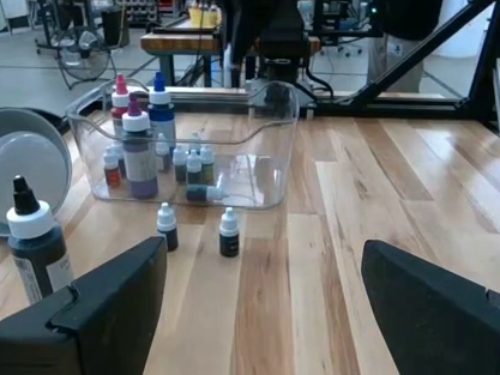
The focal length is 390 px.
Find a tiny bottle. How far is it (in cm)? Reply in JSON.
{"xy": [166, 216], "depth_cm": 36.2}
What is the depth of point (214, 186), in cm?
43.3
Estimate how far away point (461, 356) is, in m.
0.07
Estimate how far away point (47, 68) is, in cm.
466.9
